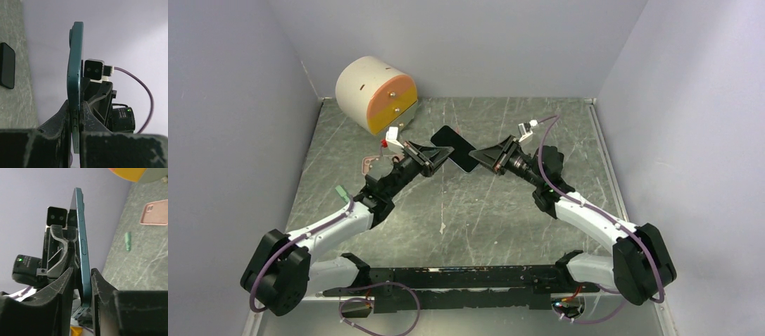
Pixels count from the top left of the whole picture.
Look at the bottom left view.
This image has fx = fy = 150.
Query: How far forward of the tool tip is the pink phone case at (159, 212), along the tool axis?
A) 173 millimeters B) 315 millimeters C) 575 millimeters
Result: B)
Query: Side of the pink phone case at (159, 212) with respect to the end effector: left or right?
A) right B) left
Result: A)
